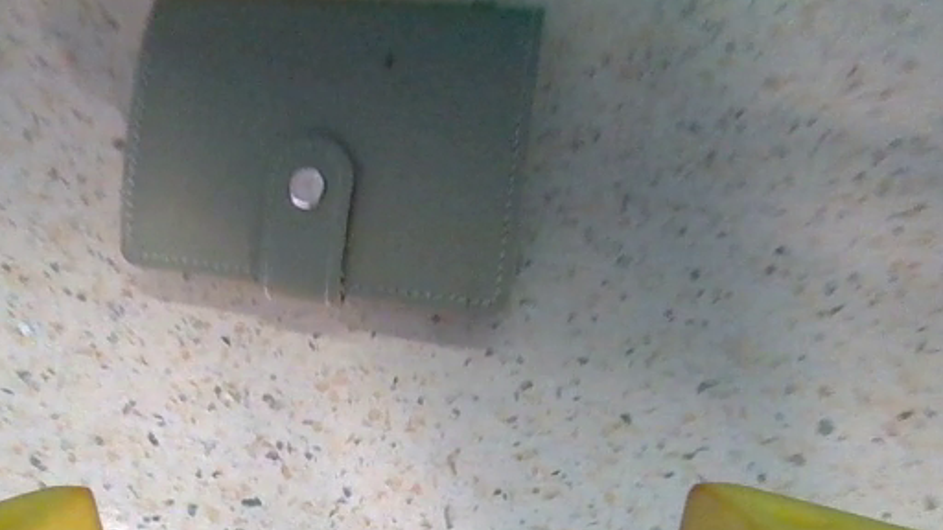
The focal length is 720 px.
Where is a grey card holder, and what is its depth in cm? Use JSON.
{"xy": [330, 146], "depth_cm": 17.6}
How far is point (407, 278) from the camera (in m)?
0.178
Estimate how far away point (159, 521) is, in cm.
20.5
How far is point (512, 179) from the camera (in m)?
0.171
